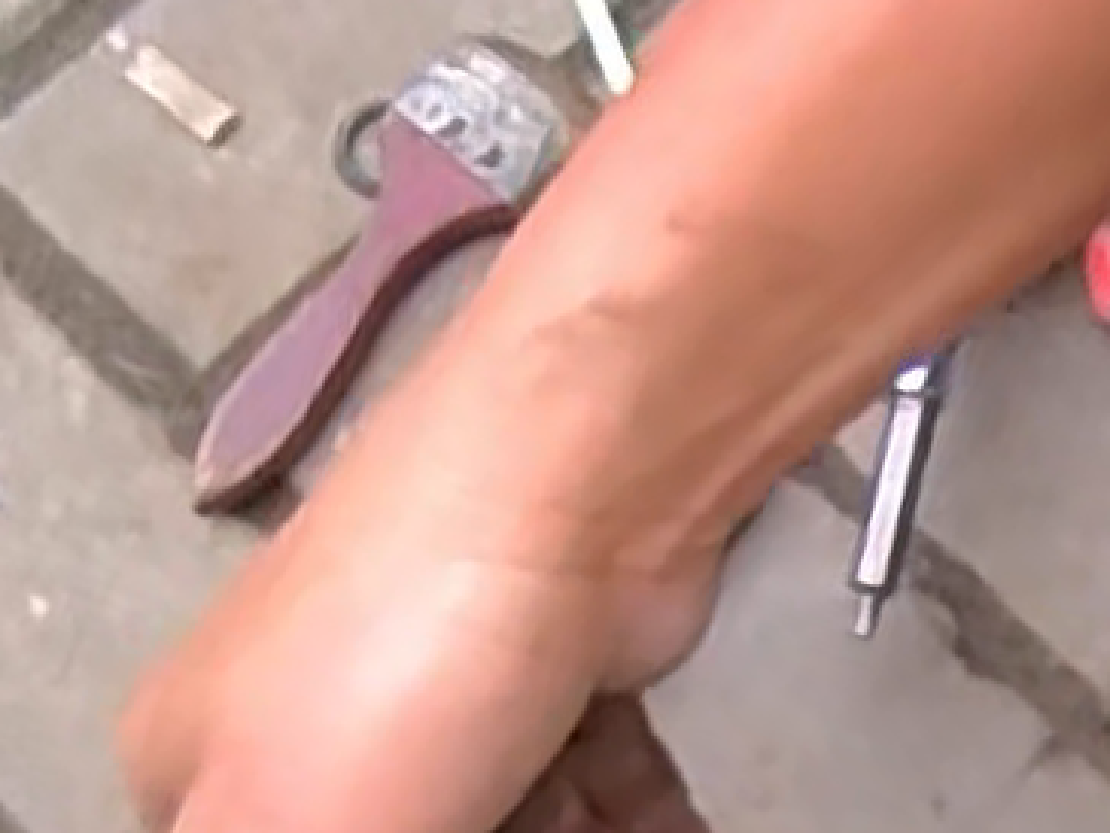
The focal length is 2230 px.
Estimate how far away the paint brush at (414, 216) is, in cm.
53.7
